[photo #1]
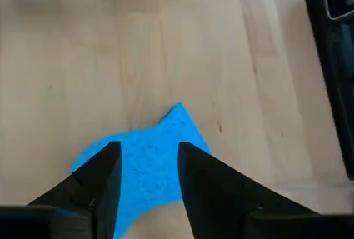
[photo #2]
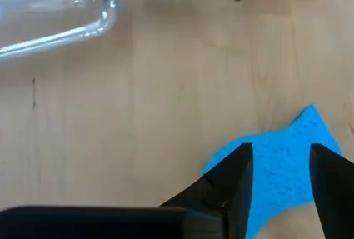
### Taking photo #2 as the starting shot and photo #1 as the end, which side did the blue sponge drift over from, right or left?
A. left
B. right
B

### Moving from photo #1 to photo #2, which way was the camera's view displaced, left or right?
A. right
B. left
B

